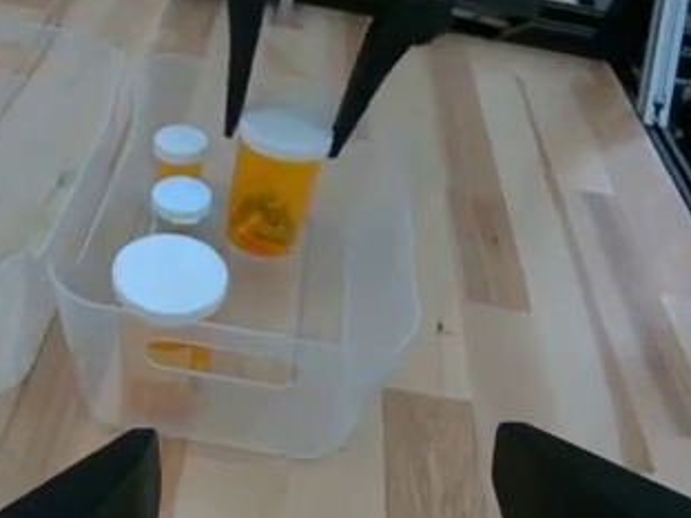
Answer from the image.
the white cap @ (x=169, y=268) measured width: 4.3cm
